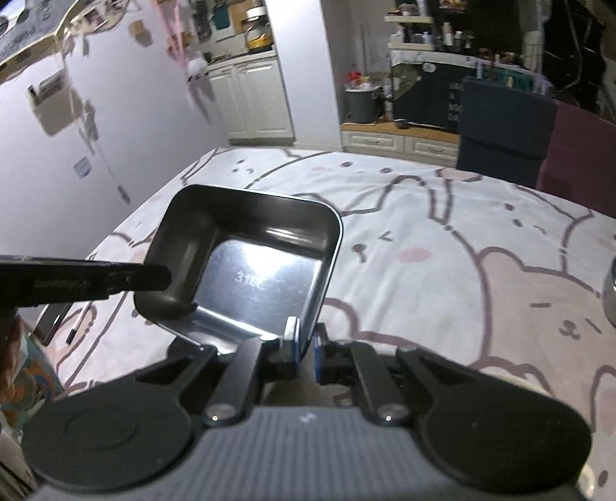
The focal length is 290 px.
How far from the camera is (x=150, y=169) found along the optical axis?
948 millimetres

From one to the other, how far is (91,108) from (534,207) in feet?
4.019

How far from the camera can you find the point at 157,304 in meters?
0.186

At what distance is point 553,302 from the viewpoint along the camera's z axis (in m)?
0.284

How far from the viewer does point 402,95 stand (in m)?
1.807

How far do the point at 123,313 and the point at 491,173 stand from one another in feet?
4.315

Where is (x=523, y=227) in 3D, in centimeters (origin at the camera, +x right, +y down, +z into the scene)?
(36.7, -4.4, 39.0)

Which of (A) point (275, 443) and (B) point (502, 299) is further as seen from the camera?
(B) point (502, 299)

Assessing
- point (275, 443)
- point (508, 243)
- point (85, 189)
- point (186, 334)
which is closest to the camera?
point (275, 443)

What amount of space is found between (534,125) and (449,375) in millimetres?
1177

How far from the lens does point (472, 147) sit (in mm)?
1002

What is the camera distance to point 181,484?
33 millimetres

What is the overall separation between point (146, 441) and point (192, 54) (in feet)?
4.222

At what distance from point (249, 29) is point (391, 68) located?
130.1cm

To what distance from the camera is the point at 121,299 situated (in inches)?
16.59

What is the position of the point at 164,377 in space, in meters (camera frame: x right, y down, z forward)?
(-0.042, 0.036, 0.071)

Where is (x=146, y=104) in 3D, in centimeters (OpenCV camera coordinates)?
(-59.0, -54.4, 84.1)

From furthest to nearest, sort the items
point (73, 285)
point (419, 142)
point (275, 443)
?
point (419, 142), point (73, 285), point (275, 443)

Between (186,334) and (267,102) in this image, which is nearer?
(186,334)

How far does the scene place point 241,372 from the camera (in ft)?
0.242

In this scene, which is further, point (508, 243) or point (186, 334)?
point (508, 243)

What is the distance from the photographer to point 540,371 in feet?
0.748

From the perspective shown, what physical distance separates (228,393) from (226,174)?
66.8cm
